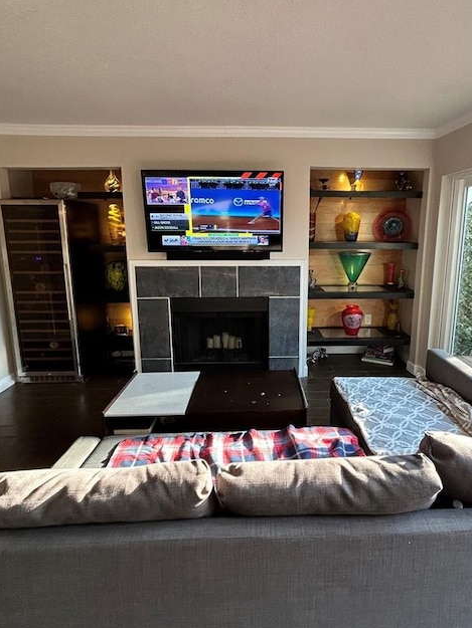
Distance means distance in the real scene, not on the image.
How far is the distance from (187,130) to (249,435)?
2.77 metres

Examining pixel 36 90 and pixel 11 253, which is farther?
pixel 11 253

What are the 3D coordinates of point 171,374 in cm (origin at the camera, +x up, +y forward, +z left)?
(-46, 295, 49)

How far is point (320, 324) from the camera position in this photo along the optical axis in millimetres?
4223

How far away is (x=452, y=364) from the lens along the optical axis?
2.27 m

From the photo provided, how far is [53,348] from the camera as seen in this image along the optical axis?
3853mm

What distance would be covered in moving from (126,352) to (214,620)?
3374 millimetres

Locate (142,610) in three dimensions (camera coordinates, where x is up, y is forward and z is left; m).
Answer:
(-0.83, 1.11, 0.25)

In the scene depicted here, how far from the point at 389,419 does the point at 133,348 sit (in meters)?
2.95

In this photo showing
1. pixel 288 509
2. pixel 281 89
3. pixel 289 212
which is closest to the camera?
pixel 288 509

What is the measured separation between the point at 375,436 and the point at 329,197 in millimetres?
2753

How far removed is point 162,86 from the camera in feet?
7.66

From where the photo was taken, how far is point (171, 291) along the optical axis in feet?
11.8

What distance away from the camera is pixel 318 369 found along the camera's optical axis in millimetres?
3880

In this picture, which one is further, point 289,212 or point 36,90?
point 289,212

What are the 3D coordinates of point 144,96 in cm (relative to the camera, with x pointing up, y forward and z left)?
(157, 254, 65)

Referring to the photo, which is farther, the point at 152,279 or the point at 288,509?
the point at 152,279

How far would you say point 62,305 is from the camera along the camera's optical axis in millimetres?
3736

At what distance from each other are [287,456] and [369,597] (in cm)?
74

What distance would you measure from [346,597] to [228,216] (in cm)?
294

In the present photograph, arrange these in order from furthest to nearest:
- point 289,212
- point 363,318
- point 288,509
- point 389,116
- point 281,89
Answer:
point 363,318, point 289,212, point 389,116, point 281,89, point 288,509

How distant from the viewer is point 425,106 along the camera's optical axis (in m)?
2.54

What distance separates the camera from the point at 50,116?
10.2ft
